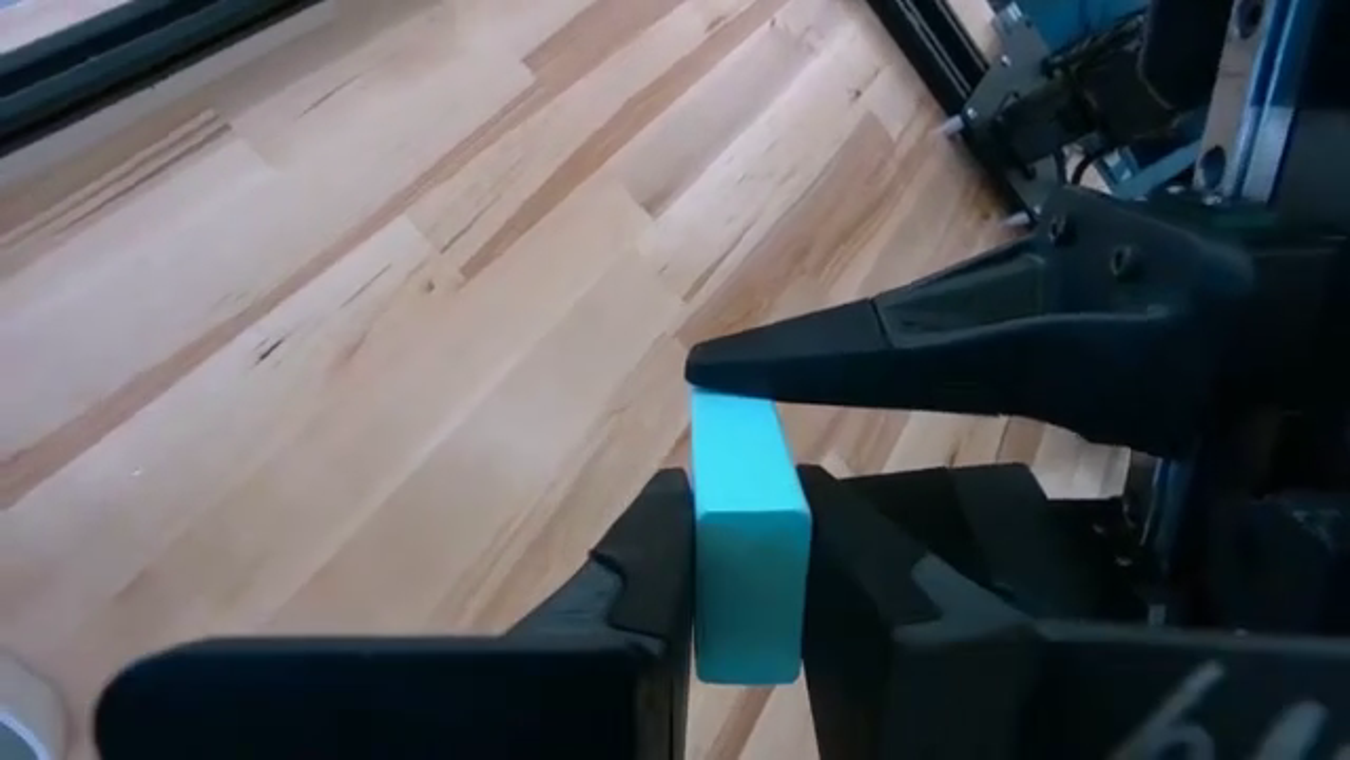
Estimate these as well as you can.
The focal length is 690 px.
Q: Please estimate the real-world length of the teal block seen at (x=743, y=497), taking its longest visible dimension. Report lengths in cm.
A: around 4 cm
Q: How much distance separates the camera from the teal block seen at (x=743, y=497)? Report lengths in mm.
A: I'd estimate 86 mm.
